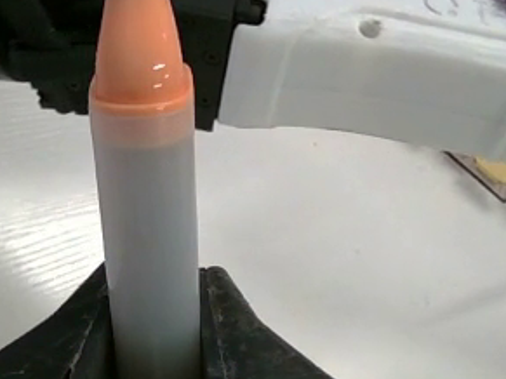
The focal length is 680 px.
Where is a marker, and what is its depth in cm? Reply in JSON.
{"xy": [141, 89], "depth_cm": 8.7}
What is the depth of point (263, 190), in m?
0.494
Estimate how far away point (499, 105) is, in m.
0.249
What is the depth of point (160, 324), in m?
0.103
